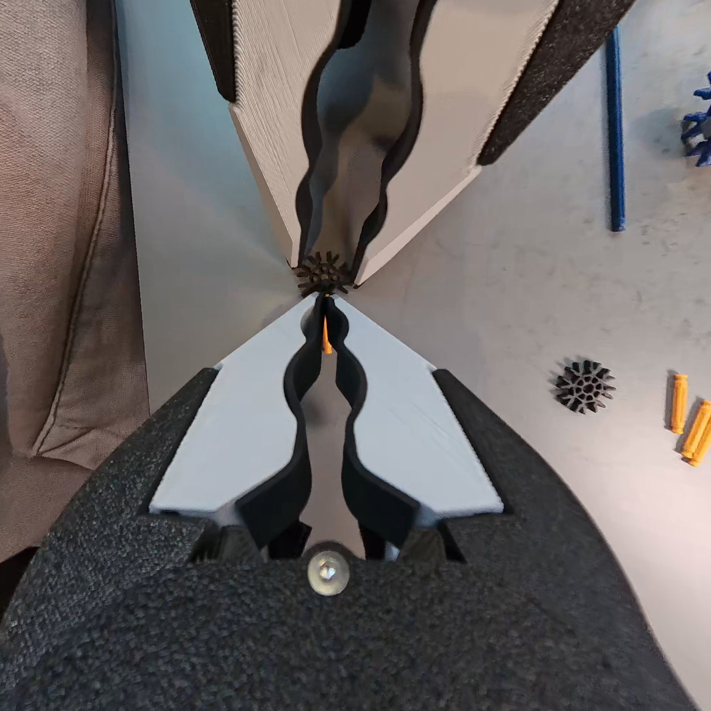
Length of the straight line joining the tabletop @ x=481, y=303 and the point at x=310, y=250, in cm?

It comes to 7.6 centimeters.

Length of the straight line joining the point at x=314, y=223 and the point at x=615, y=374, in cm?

It comes to 14.4 centimeters.

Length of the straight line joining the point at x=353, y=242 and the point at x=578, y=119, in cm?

It comes to 10.0 centimeters.

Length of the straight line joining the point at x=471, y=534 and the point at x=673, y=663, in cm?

It comes to 21.6 centimeters.

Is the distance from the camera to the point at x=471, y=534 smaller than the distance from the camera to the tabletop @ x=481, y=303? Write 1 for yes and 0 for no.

1

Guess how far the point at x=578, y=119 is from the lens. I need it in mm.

Close to 148 millimeters.

